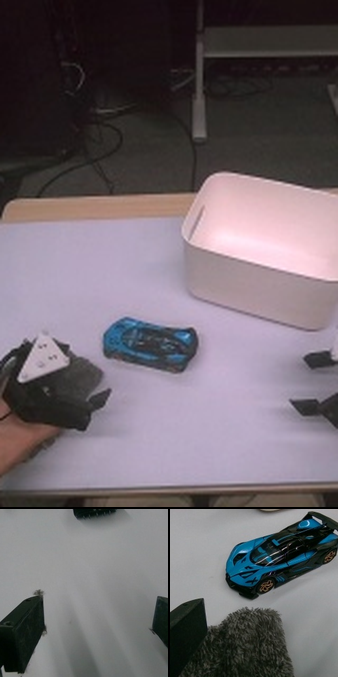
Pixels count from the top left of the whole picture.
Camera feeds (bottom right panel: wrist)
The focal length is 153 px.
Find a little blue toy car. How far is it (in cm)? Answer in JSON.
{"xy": [286, 552], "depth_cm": 17.1}
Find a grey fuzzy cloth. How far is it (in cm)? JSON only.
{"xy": [248, 645], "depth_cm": 10.9}
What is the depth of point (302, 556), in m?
0.171
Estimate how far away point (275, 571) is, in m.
0.162
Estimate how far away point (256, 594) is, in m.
0.172
